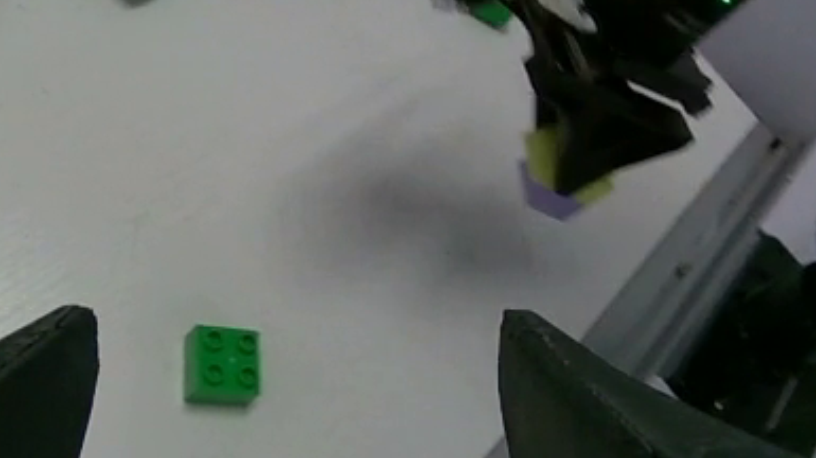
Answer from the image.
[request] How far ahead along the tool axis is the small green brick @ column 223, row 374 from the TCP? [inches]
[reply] roughly 4.3 in
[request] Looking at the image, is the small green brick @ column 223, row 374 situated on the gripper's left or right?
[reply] left
